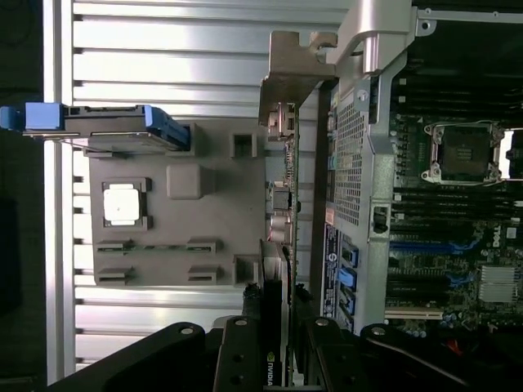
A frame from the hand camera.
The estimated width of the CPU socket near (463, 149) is 8.2 centimeters.
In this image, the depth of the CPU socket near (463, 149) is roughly 38.5 centimeters.
